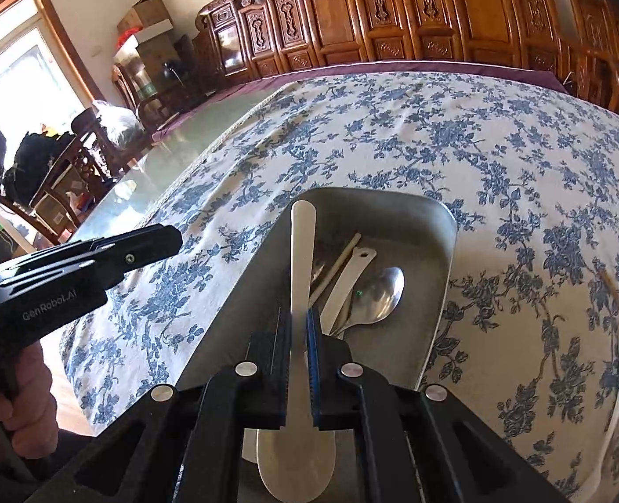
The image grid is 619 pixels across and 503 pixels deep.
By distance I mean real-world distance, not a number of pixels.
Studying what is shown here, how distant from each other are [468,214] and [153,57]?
6.685 ft

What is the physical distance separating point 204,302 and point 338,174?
198 millimetres

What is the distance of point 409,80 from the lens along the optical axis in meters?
0.447

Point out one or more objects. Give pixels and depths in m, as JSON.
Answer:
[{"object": "metal tray", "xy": [440, 235], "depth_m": 0.173}, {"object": "metal spoon", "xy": [381, 294], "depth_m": 0.173}, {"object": "white rice paddle", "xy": [302, 253], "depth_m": 0.145}, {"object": "white flat utensil", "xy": [350, 277], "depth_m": 0.187}]

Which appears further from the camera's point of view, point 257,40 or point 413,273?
point 257,40

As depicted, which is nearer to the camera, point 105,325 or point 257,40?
point 105,325

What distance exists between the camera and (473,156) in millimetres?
247

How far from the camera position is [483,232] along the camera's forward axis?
0.642 ft

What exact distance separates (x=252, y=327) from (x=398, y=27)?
1.281 m

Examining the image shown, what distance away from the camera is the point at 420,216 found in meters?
0.178

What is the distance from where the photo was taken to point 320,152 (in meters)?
0.342

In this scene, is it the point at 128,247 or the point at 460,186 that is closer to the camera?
the point at 128,247

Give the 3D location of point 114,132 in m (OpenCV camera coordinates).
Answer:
(-1.298, -0.804, 1.339)

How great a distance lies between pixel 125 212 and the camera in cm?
45.5

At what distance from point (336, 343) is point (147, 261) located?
0.353ft

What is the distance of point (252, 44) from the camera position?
121.1 cm

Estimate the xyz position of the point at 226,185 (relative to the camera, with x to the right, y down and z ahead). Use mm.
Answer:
(-116, -93, 357)

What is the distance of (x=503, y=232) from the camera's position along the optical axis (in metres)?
0.188
